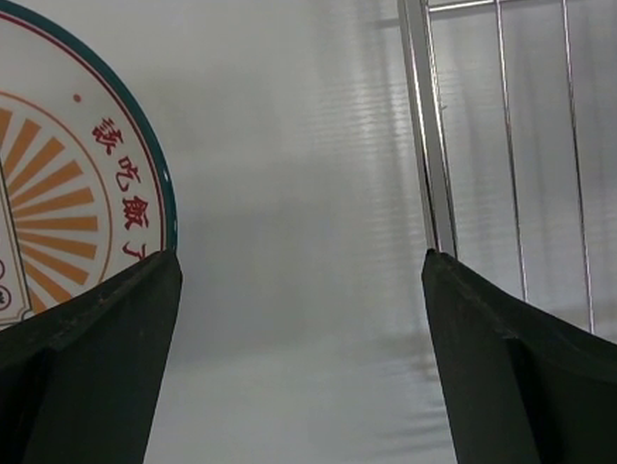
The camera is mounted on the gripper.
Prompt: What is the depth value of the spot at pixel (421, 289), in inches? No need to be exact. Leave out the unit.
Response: 11

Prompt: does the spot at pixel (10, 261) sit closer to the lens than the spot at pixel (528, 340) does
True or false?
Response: false

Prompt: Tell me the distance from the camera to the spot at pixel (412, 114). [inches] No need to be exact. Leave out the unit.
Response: 10

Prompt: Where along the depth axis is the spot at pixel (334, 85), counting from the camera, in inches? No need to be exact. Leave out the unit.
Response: 10

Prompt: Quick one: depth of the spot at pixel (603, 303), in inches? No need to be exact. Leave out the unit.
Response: 11

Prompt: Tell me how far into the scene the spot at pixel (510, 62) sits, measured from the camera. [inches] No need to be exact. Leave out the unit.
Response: 10

